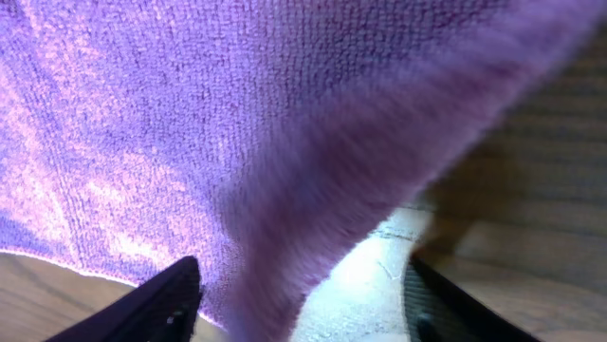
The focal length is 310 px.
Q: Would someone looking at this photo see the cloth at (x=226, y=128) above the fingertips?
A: yes
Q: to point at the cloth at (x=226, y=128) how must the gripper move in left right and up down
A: left by 23 mm and up by 43 mm
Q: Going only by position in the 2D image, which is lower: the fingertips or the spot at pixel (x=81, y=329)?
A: the spot at pixel (x=81, y=329)
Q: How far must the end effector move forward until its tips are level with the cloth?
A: about 20 mm
